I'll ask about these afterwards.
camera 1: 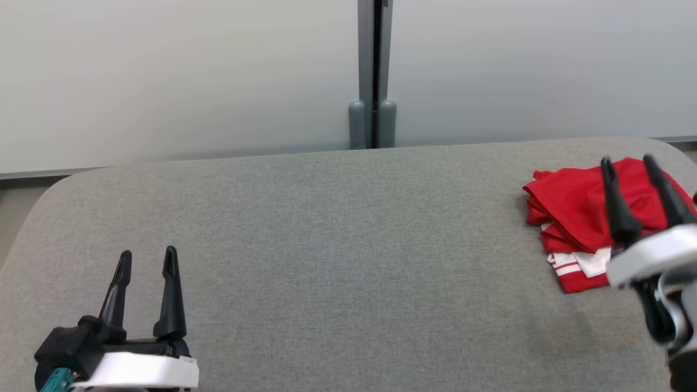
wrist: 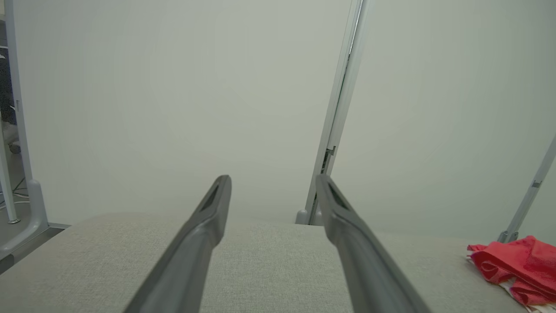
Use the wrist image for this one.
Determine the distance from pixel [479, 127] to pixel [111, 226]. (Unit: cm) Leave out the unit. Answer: 114.2
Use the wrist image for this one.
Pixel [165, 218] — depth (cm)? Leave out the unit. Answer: 44.4
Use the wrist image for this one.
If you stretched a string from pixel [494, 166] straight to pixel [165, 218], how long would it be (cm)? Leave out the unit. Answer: 115.6
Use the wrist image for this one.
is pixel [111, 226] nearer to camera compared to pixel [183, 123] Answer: Yep.
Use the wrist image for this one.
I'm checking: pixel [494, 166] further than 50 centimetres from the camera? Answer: Yep.
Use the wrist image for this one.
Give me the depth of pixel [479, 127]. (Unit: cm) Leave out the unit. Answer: 76.3
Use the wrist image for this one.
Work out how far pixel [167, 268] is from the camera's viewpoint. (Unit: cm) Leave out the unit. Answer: 6.1
